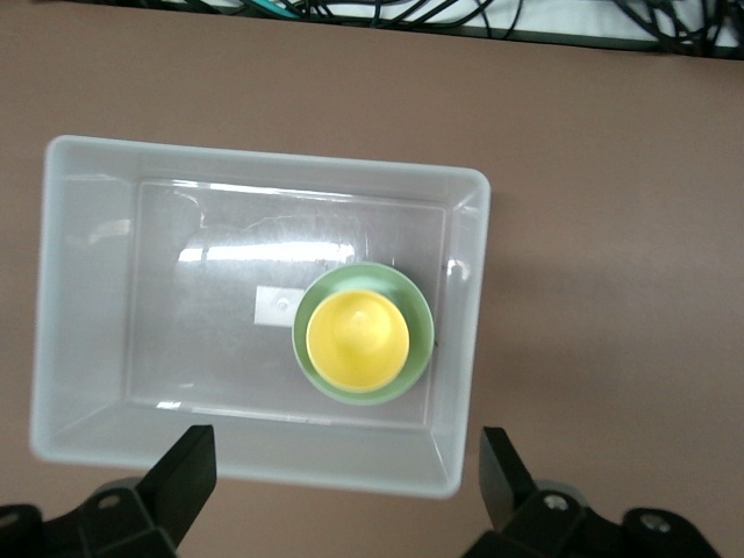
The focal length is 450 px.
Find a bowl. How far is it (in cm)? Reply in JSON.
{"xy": [422, 350], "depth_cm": 37.2}
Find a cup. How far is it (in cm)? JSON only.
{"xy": [357, 340], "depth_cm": 34.2}
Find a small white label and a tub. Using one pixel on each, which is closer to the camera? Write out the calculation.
Small white label: pixel (279, 305), depth ~ 42.6 cm
Tub: pixel (93, 290), depth ~ 38.0 cm
Comparison: 38.0 < 42.6
Answer: tub
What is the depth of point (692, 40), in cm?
41.8
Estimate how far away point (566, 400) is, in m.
0.43
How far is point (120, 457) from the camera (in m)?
0.34
